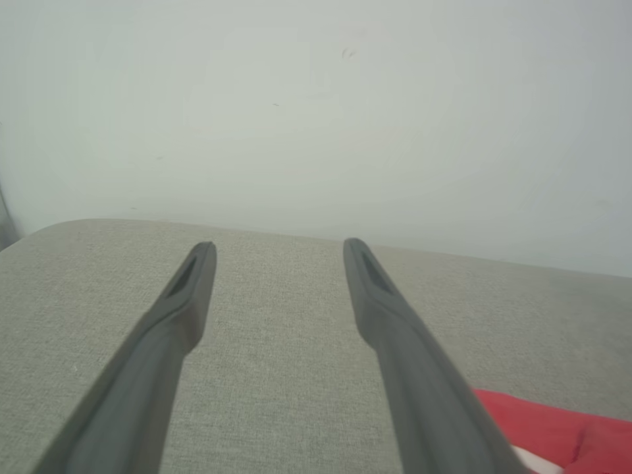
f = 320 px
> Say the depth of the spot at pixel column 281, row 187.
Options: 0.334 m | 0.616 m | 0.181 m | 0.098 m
0.616 m
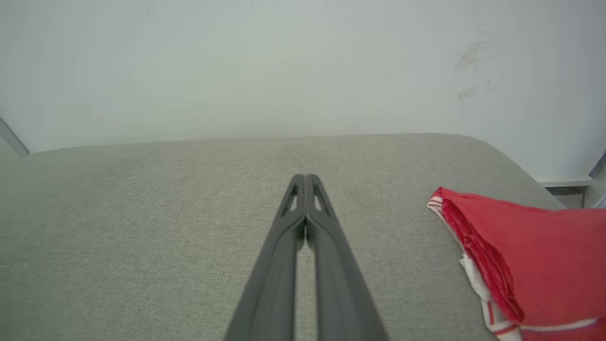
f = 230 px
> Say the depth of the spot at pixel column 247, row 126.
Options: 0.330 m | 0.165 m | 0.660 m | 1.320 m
0.660 m
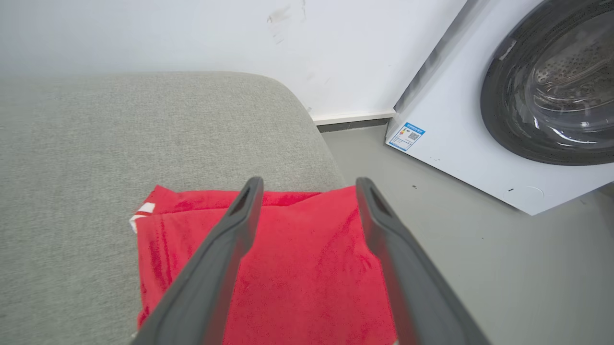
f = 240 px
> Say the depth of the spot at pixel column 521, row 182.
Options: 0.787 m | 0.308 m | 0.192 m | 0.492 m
0.787 m
